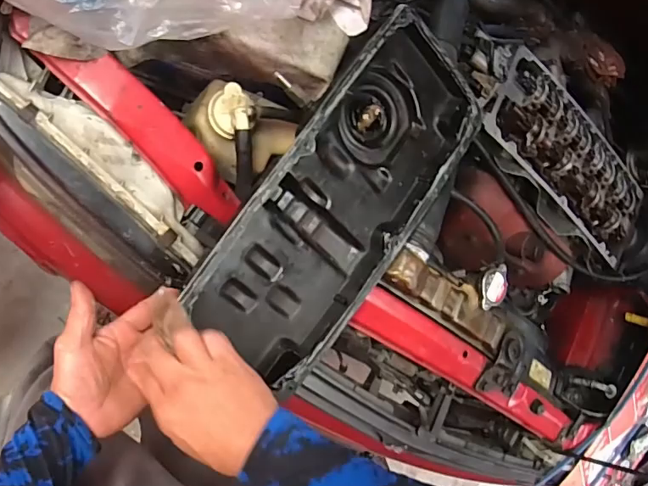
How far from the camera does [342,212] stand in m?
0.538

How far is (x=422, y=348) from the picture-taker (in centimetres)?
63.9

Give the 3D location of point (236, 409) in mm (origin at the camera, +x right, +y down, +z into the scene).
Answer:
(-63, 122, 366)

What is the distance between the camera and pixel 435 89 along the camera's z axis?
570mm

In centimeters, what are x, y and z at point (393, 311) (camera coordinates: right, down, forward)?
(8.4, 7.8, 61.7)

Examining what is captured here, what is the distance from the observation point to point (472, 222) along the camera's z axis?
0.813 metres

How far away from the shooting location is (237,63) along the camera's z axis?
1.694 feet

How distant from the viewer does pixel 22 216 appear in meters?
0.558

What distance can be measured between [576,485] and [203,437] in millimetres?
789

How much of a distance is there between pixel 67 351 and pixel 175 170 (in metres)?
0.202

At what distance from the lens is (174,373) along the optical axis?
0.382 metres

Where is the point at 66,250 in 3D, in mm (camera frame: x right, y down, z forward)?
(-302, 2, 567)

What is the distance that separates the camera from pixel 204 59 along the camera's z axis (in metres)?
0.524

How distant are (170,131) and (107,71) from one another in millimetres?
87

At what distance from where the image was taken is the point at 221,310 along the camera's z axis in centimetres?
48.4
